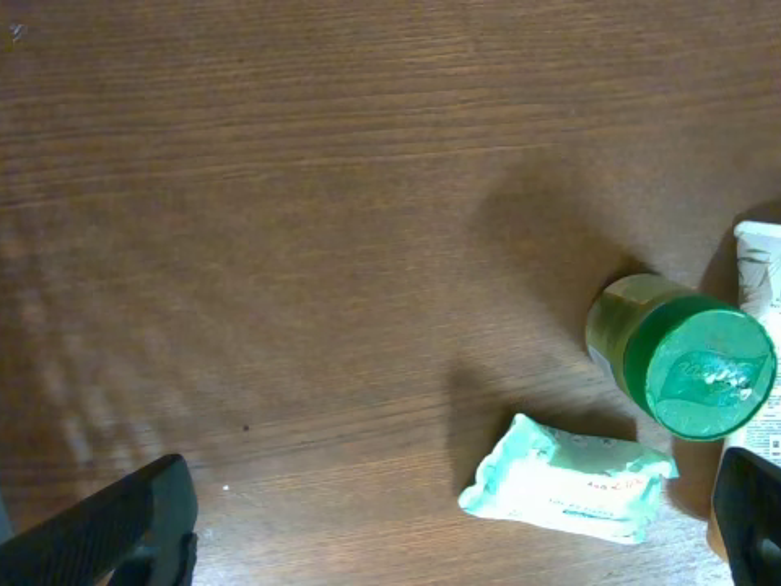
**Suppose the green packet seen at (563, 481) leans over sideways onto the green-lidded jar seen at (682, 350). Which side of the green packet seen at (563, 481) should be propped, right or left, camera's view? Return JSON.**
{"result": "right"}

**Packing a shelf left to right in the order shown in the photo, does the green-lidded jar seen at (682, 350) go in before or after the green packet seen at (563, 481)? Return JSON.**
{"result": "after"}

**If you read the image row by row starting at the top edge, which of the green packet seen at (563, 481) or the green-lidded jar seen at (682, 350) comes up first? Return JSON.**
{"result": "the green-lidded jar"}

